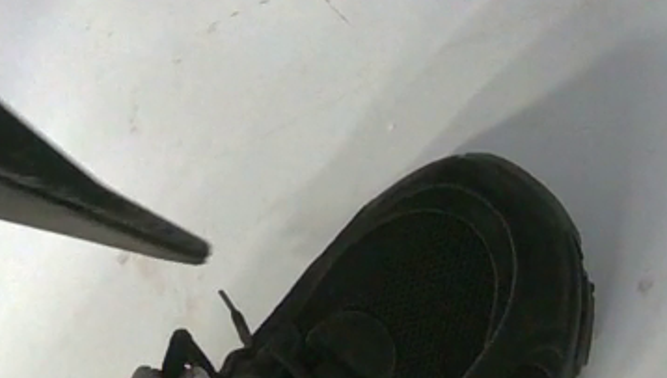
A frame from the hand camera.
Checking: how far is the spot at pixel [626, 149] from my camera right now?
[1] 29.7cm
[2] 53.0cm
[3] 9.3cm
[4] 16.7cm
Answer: [1]
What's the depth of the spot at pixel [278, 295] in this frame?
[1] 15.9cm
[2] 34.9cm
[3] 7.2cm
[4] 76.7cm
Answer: [2]
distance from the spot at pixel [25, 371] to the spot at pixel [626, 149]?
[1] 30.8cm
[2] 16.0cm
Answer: [1]
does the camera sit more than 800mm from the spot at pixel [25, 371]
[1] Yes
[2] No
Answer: [2]
